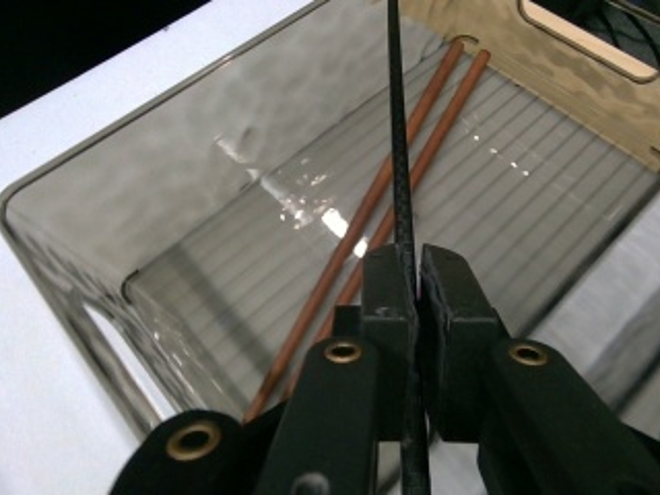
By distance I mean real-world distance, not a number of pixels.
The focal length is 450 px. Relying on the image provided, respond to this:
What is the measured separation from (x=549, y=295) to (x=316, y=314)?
0.107m

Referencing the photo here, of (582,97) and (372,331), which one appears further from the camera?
(582,97)

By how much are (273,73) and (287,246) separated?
8.1 cm

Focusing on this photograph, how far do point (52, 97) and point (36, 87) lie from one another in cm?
3.2

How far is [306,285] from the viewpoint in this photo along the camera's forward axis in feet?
0.700

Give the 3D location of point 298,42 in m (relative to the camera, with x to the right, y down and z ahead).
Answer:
(-0.014, -0.093, 0.203)

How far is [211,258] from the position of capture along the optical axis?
0.226 metres

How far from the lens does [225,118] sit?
204 millimetres

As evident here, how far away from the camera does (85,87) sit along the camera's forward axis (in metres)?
0.294

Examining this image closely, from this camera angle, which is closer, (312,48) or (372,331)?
(372,331)

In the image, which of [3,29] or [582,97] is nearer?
[582,97]

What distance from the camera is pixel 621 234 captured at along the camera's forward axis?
8.13 inches

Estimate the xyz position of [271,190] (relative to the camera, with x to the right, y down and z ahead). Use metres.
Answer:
(-0.030, -0.030, 0.240)

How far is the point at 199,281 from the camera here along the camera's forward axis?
22.1cm

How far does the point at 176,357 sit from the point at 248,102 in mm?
119

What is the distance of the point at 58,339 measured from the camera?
217mm

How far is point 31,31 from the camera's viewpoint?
1.012 feet

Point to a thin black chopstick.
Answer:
(397,133)
